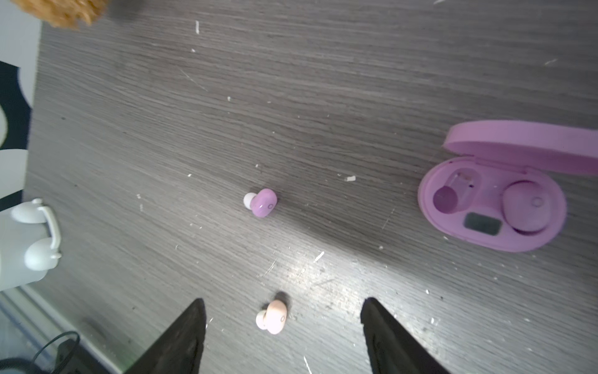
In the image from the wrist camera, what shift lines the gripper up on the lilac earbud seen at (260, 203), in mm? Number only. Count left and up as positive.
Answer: [17, 10]
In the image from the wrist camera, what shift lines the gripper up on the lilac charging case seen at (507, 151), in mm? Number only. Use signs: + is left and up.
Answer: [-97, 61]
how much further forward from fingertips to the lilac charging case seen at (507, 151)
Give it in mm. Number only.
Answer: 24
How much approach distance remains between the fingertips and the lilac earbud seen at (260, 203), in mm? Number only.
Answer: 71
